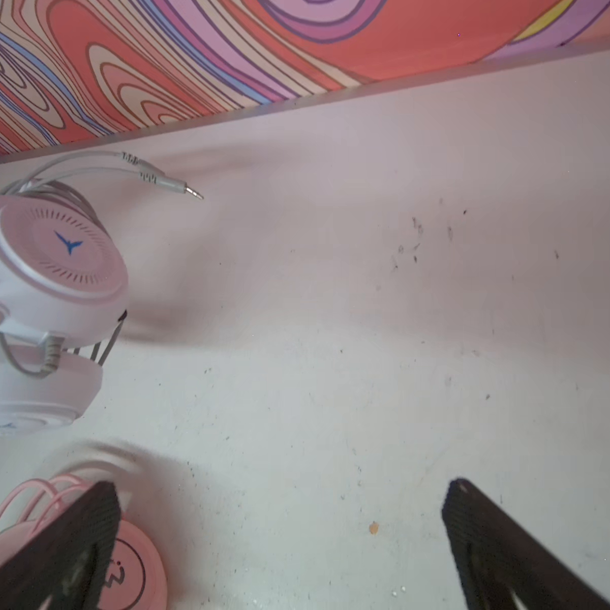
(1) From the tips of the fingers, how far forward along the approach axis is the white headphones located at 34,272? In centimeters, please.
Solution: Around 11.0 centimeters.
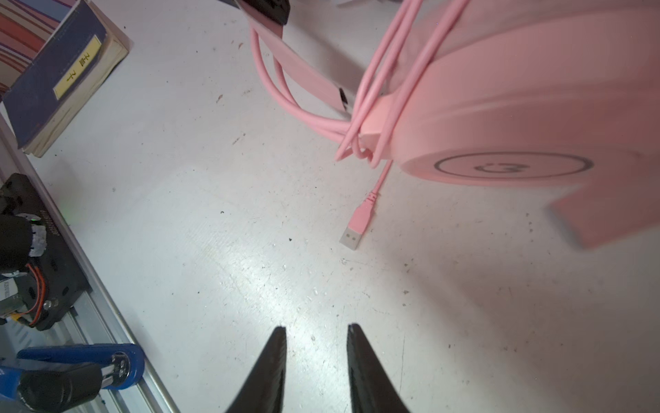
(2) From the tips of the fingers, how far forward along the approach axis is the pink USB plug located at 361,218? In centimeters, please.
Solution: Around 11.8 centimeters.
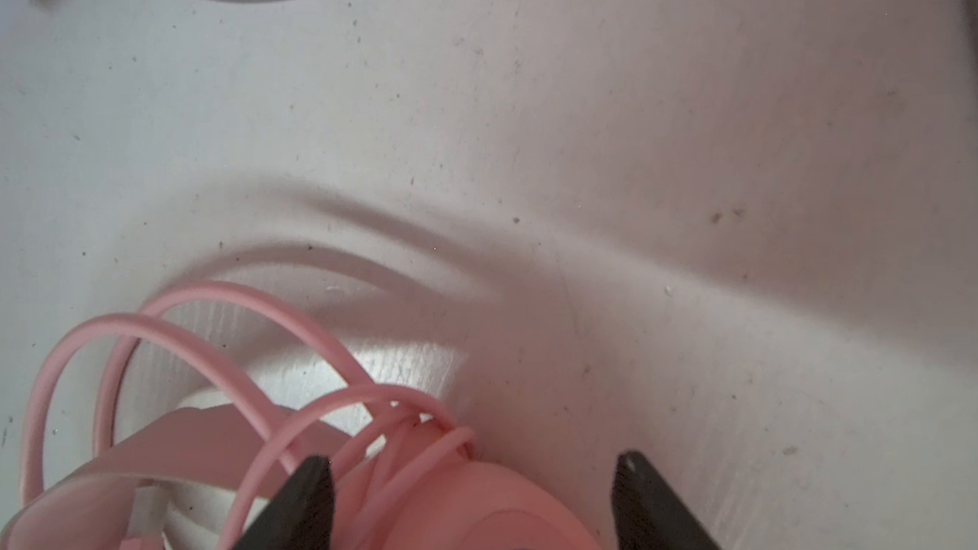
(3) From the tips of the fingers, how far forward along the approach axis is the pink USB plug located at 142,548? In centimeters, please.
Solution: Around 4.2 centimeters.
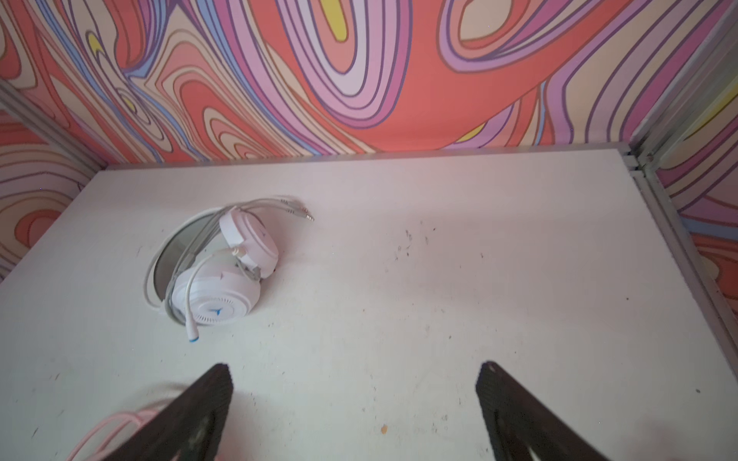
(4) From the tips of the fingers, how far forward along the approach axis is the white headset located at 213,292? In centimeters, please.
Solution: Around 17.6 centimeters.
